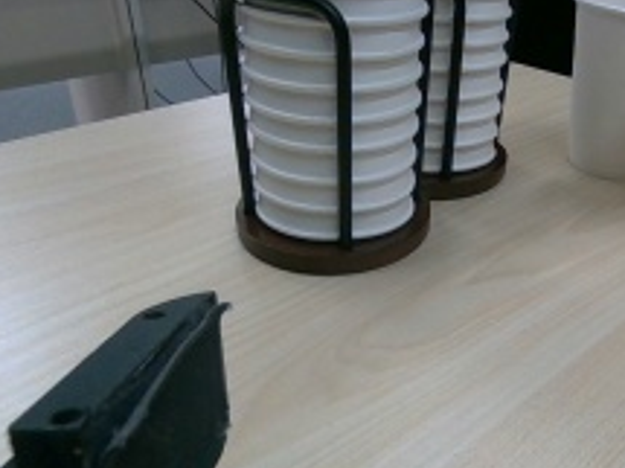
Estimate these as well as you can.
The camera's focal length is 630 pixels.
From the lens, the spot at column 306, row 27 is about 10.7 inches away.
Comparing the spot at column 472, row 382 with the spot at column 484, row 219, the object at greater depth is the spot at column 484, row 219.
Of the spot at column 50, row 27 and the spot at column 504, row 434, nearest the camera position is the spot at column 504, row 434.
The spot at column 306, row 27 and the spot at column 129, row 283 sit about 5.8 inches from each other.
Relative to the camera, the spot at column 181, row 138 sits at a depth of 19.0 inches.
